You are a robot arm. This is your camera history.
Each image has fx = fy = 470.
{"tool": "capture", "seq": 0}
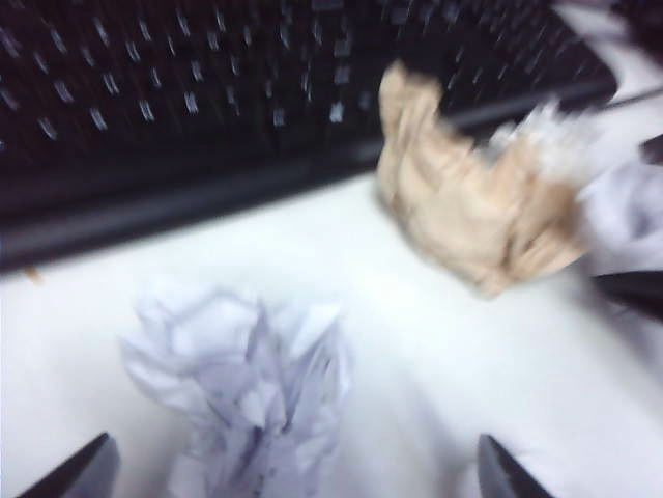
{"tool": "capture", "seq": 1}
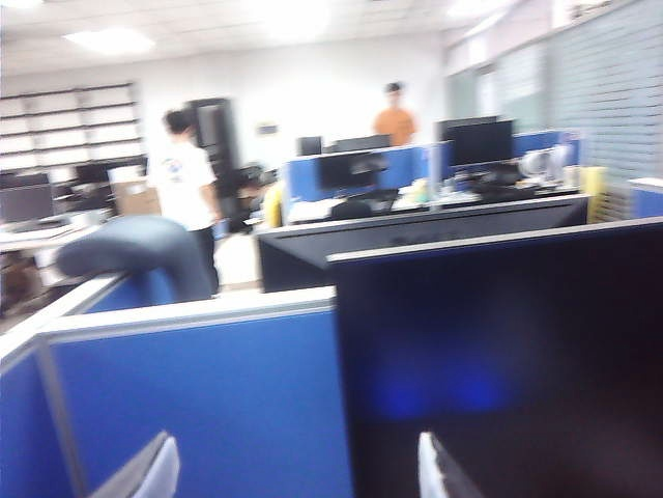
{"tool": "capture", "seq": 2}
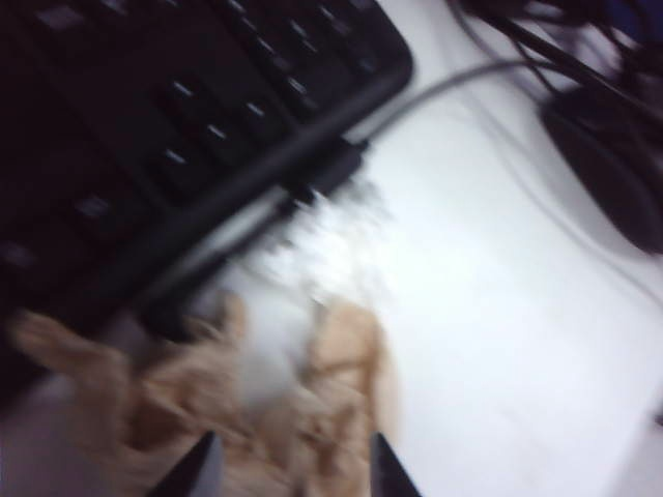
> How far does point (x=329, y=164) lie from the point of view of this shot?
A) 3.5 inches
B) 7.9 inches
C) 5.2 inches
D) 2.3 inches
B
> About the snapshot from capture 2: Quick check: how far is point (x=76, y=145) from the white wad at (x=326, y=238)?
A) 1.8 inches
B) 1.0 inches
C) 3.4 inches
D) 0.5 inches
C
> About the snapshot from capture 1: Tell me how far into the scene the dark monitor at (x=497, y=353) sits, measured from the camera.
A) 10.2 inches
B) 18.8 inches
B
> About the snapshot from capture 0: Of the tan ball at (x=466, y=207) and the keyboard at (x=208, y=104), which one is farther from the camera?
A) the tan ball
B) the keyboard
B
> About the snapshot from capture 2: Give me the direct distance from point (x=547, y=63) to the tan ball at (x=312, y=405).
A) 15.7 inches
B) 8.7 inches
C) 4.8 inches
B
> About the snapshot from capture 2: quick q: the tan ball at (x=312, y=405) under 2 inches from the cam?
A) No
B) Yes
A
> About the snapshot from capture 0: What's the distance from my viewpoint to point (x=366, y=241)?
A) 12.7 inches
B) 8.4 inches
B
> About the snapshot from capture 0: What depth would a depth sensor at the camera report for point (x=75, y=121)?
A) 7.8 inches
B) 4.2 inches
A
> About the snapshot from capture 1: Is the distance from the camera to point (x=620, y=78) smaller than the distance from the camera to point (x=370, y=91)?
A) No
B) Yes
B
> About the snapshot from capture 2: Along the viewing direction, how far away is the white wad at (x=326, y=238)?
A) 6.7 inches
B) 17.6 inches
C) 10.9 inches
A
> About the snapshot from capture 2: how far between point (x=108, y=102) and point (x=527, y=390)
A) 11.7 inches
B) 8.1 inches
B
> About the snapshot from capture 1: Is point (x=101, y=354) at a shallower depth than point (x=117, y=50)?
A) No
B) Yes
B
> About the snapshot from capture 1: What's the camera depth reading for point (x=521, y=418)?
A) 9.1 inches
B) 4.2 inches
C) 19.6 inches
C
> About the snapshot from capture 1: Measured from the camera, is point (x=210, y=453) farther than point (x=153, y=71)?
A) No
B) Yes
A
